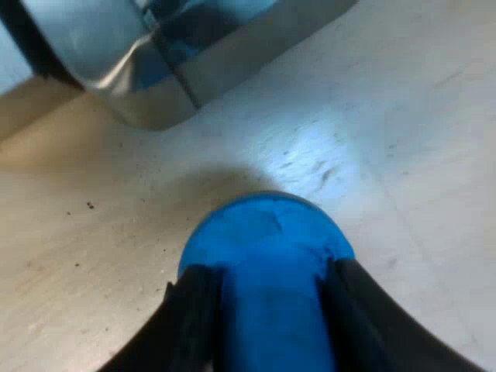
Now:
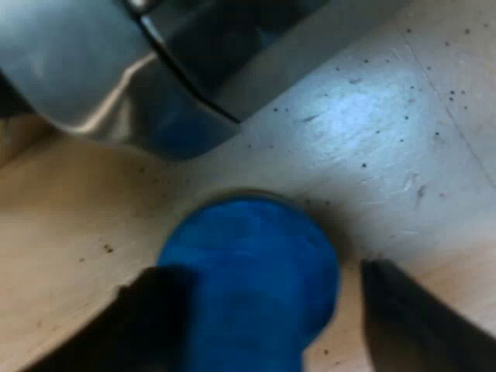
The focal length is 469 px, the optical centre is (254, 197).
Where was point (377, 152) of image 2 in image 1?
[295, 144]
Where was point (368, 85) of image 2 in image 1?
[289, 96]
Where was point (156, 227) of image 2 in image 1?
[129, 191]
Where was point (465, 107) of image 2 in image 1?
[356, 116]
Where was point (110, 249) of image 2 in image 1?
[91, 206]
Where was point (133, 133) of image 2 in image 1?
[131, 91]
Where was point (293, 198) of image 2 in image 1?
[234, 174]
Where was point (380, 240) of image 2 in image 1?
hidden
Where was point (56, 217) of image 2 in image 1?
[52, 178]
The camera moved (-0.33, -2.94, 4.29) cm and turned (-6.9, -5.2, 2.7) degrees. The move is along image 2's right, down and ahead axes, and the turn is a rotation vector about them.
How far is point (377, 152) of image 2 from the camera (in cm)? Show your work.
In image 1: (295, 144)
Lens distortion: small
Without the rotation = (295, 144) rotated by (6.9, 5.2, -2.7) degrees = (336, 82)
Shift in y = 82 - 152 = -70 px
Pixels from centre = 82 - 197 = -115 px
Depth = (focal length * move down - pixels from centre * move ahead) / shift = (469 * (-2.94) - (-115) * 4.29) / (-70) = (-1378.86 - (-493.35)) / (-70) = -885.51 / (-70) = 12.7 cm
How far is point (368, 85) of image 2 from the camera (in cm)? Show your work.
In image 1: (289, 96)
Lens distortion: small
Without the rotation = (289, 96) rotated by (6.9, 5.2, -2.7) degrees = (328, 31)
Shift in y = 31 - 85 = -54 px
Pixels from centre = 31 - 197 = -166 px
Depth = (focal length * move down - pixels from centre * move ahead) / shift = (469 * (-2.94) - (-166) * 4.29) / (-54) = (-1378.86 - (-712.14)) / (-54) = -666.72 / (-54) = 12.3 cm
